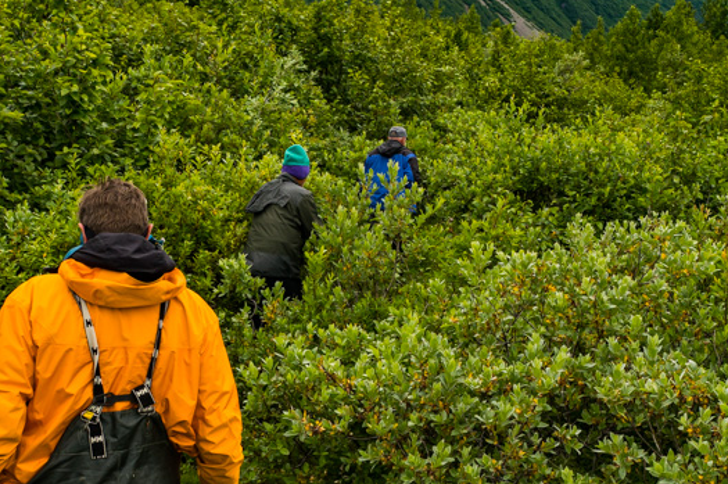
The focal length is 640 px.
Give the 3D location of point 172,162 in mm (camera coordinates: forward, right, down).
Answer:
(7519, -2103, -915)

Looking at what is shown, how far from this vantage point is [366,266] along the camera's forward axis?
5625 millimetres

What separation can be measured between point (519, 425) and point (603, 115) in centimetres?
999

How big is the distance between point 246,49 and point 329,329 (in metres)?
9.52

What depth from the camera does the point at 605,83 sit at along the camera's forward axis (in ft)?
70.8

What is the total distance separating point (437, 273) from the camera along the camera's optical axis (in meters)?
6.20

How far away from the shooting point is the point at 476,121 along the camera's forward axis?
12.1 meters

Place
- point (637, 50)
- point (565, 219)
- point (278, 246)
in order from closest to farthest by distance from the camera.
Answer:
1. point (278, 246)
2. point (565, 219)
3. point (637, 50)

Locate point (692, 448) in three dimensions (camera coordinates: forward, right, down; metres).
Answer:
(3.39, 1.81, 1.13)

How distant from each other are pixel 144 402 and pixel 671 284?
3653mm

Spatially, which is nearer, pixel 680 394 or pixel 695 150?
pixel 680 394

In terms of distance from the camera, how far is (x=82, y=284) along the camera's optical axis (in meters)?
2.94

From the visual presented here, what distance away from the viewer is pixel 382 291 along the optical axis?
18.9ft

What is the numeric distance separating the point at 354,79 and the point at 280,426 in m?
11.0

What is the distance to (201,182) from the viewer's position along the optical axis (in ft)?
22.9

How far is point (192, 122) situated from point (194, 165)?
181 centimetres

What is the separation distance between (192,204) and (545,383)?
4.35 meters

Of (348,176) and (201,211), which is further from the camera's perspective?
(348,176)

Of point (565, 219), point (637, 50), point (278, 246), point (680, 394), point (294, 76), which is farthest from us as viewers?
point (637, 50)

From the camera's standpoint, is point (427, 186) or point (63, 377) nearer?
point (63, 377)

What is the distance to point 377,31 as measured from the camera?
15.8 m

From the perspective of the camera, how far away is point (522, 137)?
933 cm

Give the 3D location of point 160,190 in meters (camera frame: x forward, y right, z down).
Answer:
(6.80, -2.01, -0.54)
